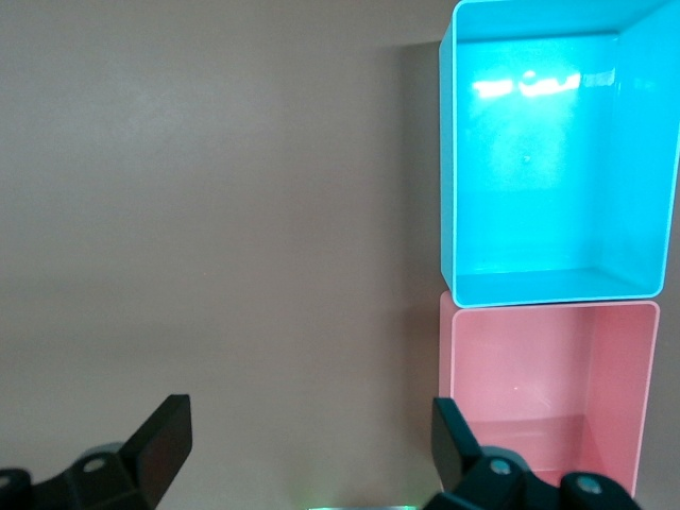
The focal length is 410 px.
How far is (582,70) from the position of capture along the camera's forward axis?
0.51m

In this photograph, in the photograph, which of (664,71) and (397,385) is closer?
(664,71)

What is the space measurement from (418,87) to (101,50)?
1.291 feet

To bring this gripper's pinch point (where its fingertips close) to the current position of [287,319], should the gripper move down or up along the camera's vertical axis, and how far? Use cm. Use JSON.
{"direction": "down", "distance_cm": 2.8}

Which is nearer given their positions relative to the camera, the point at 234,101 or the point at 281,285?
the point at 234,101

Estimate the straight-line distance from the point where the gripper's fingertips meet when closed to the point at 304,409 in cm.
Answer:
47.9

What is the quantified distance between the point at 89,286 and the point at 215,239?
0.19m

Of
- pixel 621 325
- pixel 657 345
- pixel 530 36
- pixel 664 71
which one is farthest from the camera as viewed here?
pixel 657 345

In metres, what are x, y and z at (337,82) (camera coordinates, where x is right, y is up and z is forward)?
(-0.007, 0.217, 0.509)

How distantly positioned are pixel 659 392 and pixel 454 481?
665mm

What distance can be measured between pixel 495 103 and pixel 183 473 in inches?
27.60

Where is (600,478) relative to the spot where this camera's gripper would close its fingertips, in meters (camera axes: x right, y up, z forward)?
(0.072, 0.007, -0.067)

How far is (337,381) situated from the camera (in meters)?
0.60

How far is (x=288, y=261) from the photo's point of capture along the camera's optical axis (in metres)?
0.56

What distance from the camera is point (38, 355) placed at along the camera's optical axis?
591 millimetres

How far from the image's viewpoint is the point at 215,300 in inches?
22.54

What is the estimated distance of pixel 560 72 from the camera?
507 mm

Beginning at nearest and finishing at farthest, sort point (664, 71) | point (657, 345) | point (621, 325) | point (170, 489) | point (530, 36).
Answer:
point (664, 71) → point (530, 36) → point (621, 325) → point (657, 345) → point (170, 489)

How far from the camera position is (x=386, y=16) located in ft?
1.62

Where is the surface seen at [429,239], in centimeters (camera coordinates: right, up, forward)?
(11.7, 2.3, 55.3)

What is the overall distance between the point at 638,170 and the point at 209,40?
1.768ft

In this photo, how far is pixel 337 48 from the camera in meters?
0.50

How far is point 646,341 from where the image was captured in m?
0.49

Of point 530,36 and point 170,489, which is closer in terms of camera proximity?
point 530,36

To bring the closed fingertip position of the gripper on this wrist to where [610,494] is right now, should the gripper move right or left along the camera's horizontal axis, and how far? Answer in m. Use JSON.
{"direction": "right", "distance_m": 0.071}

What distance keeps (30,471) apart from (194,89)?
63.2 centimetres

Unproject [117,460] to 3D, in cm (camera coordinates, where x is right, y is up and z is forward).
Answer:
(-6.1, -5.6, 11.1)
